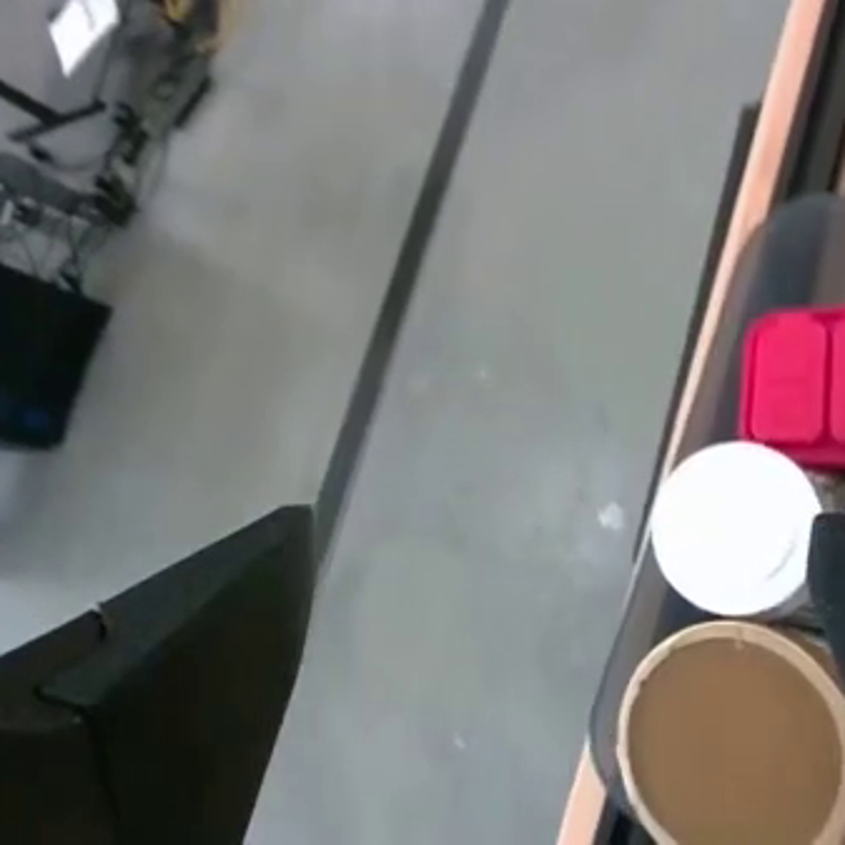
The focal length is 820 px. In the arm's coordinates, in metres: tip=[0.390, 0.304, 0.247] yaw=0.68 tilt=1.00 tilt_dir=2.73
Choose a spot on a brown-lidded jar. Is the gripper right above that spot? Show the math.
Brown-lidded jar: at (735, 725)
Spot straight below the gripper: (807, 658)
Gap right in the image: about -0.019 m
Gap up in the image: about -0.013 m
Image right, in the arm's axes = (cos(yaw), sin(yaw)) = (cos(0.68), sin(0.68)) = (0.778, 0.629)
Image up, in the arm's axes = (-sin(yaw), cos(yaw)) = (-0.629, 0.778)
Move = gap right * image right + gap up * image up = -0.019 * (0.778, 0.629) + (-0.013) * (-0.629, 0.778) = (-0.007, -0.022) m
New position = tip + move = (0.390, 0.304) + (-0.007, -0.022) = (0.383, 0.282) m
Length of the move = sqrt((-0.007)^2 + (-0.022)^2) = 0.023 m
Lined up (within 0.02 m)? 0.023 >= 0.02, so no
